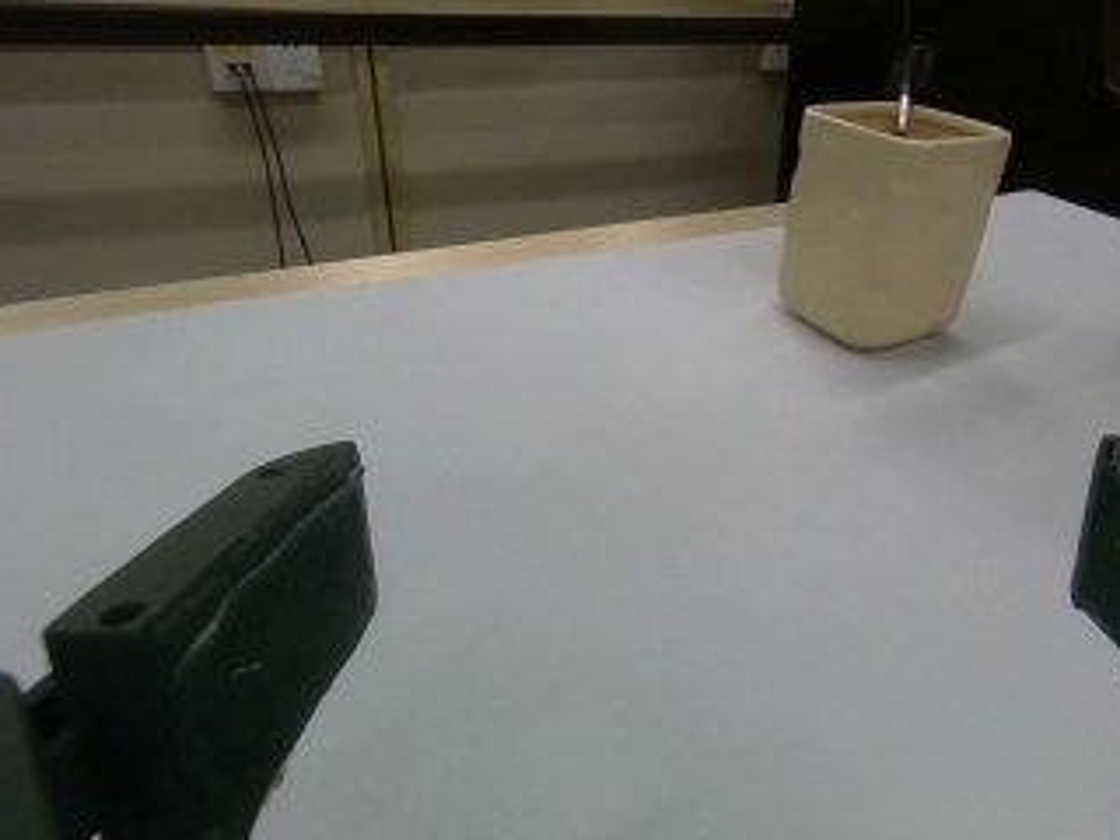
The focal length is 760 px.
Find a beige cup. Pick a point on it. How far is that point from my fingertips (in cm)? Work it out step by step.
Where the fingertips would meet: pixel (713, 471), depth ≈ 11.4 cm
Beige cup: pixel (890, 194), depth ≈ 34.7 cm
Ahead = object depth - fingertip depth = 34.7 - 11.4 = 23.3 cm
Right of the fingertips ≈ 10.1 cm
Down from the fingertips ≈ -11.2 cm
Straight-line distance = √(ahead² + right² + down²) = √(23.3² + 10.1² + (-11.2)²) = 27.8 cm
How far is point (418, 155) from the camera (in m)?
1.470
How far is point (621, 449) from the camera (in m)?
0.311
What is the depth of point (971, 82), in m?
1.096
